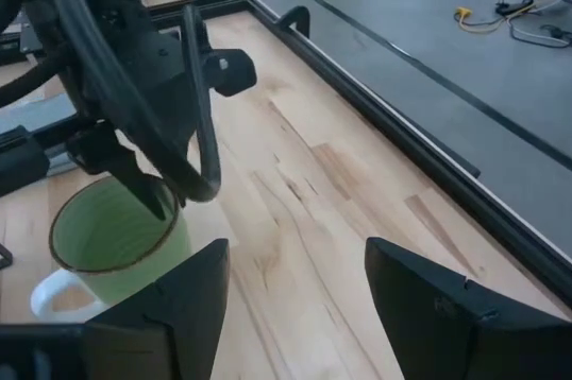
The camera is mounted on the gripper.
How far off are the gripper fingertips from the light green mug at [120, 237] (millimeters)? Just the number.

208

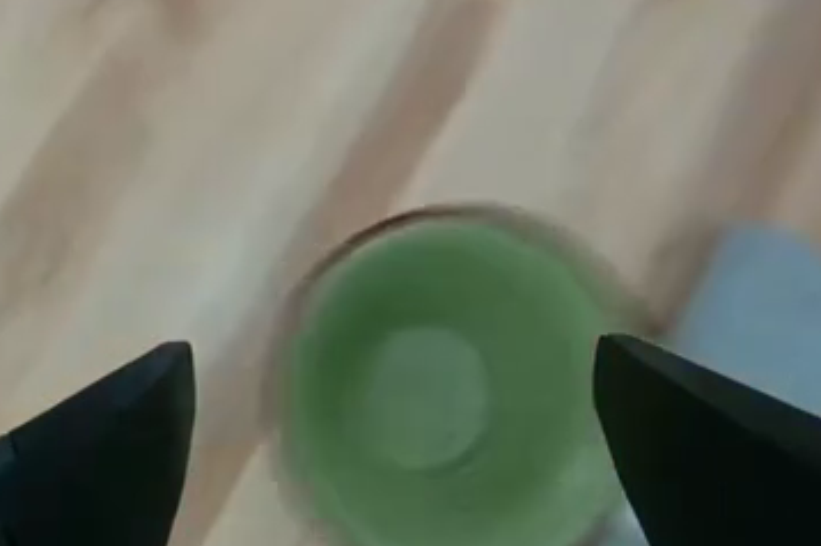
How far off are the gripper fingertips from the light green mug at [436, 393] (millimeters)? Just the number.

63

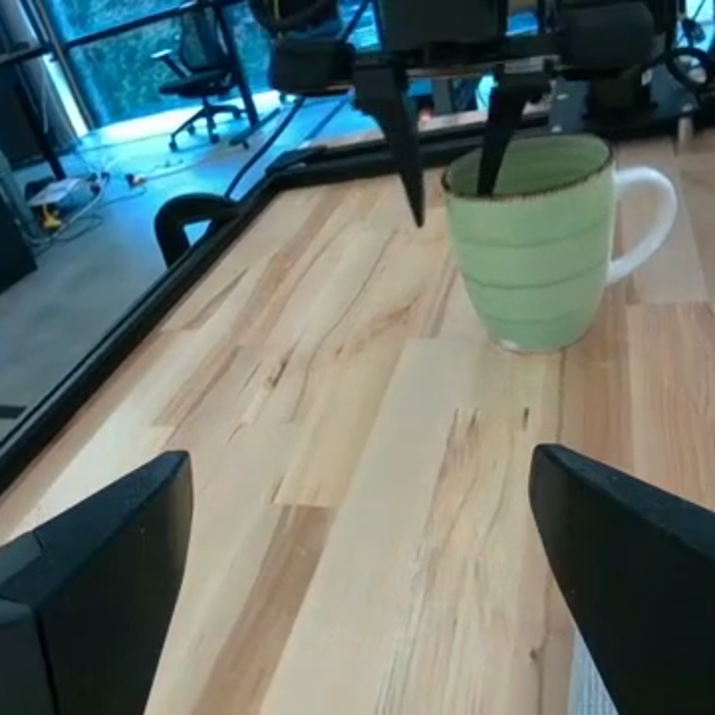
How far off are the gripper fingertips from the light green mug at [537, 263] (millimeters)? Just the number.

253

